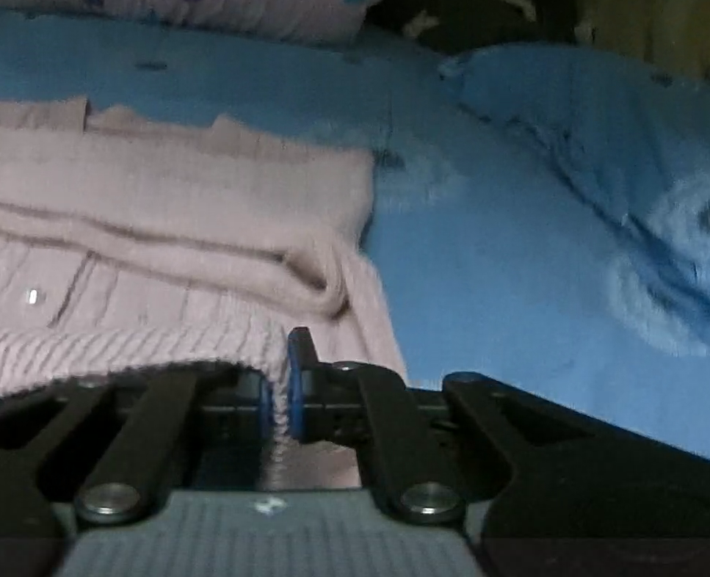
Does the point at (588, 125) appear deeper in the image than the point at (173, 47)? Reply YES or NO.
NO.
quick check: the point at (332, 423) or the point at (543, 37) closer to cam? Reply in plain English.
The point at (332, 423) is closest.
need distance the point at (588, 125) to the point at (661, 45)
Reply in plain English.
The distance is about 37.8 cm.
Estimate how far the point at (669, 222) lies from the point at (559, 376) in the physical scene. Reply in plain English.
Around 23.6 cm.
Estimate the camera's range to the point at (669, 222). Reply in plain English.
44.5 cm.
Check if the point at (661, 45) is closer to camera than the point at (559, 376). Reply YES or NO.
NO.
